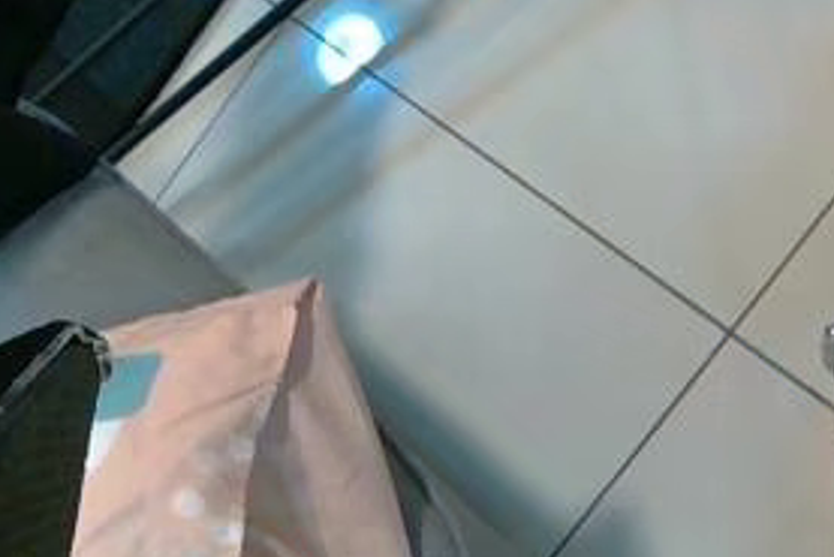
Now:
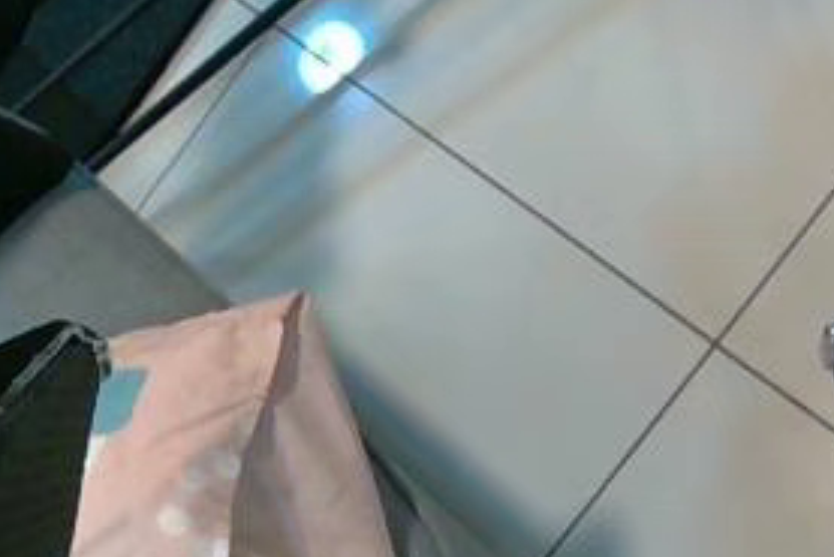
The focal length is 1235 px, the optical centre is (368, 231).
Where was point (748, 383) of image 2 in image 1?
[763, 372]
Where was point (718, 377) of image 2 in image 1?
[733, 366]
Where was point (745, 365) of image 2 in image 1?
[760, 354]
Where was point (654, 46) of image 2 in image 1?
[670, 35]
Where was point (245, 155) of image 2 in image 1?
[262, 145]
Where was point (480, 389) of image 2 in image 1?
[495, 378]
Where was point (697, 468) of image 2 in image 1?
[711, 456]
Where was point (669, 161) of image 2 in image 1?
[685, 150]
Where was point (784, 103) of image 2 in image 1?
[799, 92]
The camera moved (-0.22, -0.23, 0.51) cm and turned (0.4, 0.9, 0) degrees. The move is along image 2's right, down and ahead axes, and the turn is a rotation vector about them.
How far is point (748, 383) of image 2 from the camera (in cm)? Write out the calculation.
Match in image 1: (763, 372)
Lens distortion: small
Without the rotation = (763, 372) rotated by (-0.4, -0.9, 0) degrees = (742, 380)
Disparity in x = 742 − 748 = -6 px, too small to triangulate
Estimated depth ≈ 84.9 cm
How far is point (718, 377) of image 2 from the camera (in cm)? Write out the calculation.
Match in image 1: (733, 366)
Lens distortion: small
Without the rotation = (733, 366) rotated by (-0.4, -0.9, 0) degrees = (712, 374)
Disparity in x = 712 − 718 = -6 px, too small to triangulate
Estimated depth ≈ 84.7 cm
